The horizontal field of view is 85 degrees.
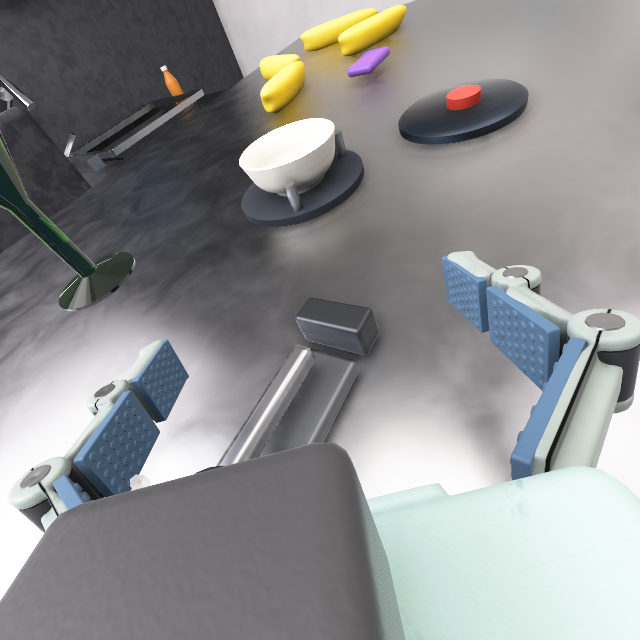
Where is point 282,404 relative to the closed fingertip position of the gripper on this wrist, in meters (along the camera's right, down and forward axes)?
(-0.014, 0.045, 0.012)

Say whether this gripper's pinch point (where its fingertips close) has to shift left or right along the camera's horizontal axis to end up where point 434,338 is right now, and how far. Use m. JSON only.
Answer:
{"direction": "right", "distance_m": 0.078}

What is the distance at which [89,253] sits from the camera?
1.579 feet

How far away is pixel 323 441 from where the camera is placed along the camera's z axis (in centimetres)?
19.3

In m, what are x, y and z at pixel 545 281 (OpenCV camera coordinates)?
(0.143, -0.024, 0.220)

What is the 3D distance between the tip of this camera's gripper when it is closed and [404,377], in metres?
0.074

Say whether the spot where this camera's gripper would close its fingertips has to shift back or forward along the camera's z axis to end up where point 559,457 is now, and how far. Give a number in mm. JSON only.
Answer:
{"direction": "back", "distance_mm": 103}

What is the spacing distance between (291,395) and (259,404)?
18mm

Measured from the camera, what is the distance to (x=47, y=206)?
3.789ft

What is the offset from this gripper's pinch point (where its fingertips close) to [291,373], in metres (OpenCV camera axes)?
(-0.010, 0.029, 0.018)

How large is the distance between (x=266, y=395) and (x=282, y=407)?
0.035 ft

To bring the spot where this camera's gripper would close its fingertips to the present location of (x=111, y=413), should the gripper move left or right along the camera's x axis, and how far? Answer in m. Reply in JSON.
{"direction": "left", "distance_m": 0.069}

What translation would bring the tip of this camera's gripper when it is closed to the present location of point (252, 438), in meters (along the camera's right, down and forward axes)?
(-0.027, 0.059, -0.001)

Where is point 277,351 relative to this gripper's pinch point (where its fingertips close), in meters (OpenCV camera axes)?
(-0.025, 0.023, 0.079)

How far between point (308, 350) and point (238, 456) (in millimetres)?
67

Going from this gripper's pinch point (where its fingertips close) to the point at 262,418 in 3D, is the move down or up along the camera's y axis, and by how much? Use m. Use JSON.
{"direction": "down", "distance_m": 0.050}

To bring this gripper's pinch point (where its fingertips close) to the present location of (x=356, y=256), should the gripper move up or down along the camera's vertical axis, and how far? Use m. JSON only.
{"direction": "up", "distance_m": 0.054}

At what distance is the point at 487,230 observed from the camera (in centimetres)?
26.6

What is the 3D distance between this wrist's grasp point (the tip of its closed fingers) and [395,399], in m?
0.073

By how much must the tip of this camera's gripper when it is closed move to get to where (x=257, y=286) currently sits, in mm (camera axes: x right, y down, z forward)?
(-50, -30, 138)
